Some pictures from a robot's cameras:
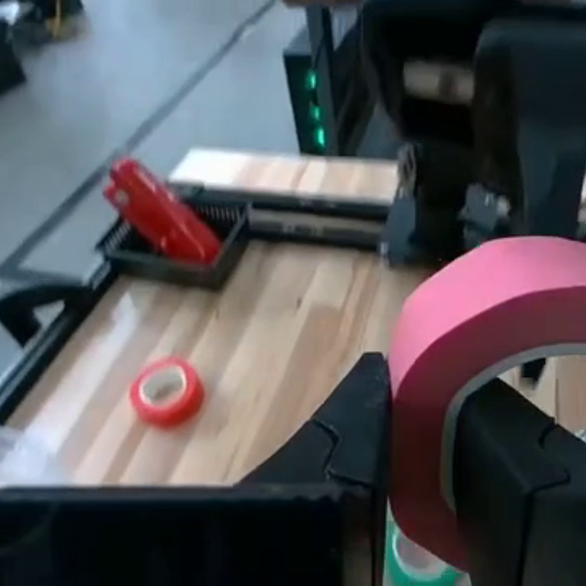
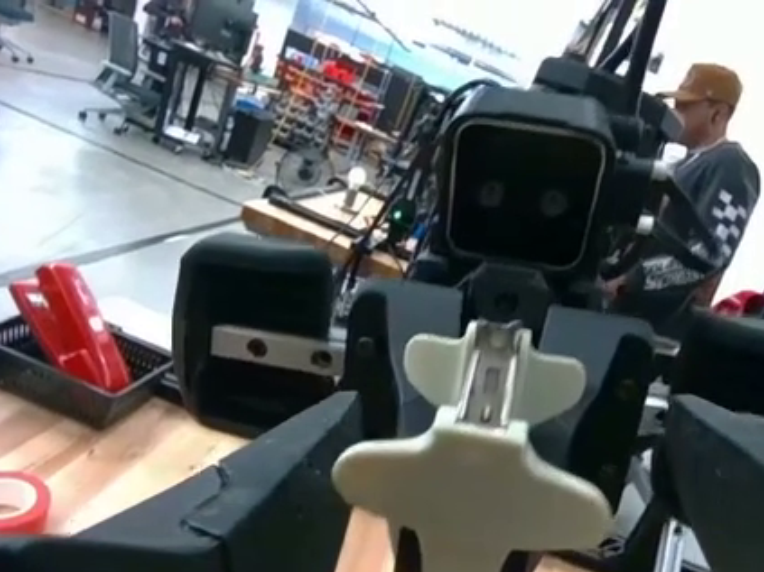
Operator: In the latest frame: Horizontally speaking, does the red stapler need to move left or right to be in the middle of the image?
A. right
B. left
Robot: A
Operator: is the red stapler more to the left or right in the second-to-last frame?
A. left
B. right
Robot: A
